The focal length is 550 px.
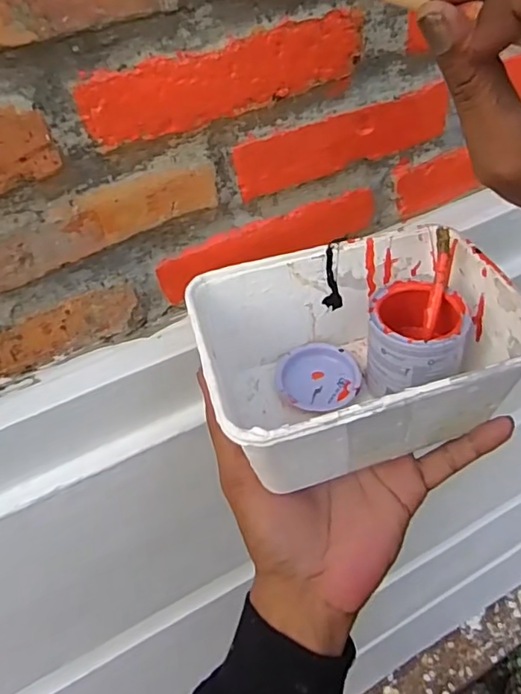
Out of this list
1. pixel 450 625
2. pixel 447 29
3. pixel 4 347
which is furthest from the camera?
pixel 450 625

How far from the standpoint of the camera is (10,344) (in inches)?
13.46

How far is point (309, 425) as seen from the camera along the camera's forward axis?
241mm

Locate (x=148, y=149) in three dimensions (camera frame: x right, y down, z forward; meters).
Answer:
(-0.062, -0.111, 0.300)

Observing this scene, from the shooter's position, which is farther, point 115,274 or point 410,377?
point 115,274

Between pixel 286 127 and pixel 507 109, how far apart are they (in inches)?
6.13

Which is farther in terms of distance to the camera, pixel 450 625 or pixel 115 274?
pixel 450 625

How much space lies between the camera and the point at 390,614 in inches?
39.84

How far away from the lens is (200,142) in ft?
1.014

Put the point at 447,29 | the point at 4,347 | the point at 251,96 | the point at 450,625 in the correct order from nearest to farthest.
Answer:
the point at 447,29
the point at 251,96
the point at 4,347
the point at 450,625

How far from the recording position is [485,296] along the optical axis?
0.312 meters

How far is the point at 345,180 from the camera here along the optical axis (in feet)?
1.205

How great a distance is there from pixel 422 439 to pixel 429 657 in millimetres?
1341

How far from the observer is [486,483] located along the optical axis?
976 mm

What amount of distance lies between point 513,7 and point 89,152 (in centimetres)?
21.6

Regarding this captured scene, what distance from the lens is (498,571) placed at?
1437mm

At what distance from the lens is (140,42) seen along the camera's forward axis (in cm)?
25.8

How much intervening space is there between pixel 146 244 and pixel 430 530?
0.887 m

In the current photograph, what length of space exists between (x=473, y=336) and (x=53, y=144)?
26.0cm

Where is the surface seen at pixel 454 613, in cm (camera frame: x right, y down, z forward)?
(49.3, 66.2, 143.8)

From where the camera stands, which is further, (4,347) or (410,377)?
(4,347)

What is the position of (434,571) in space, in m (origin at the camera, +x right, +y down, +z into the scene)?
(0.308, 0.390, 0.999)

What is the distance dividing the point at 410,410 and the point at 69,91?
0.752 ft
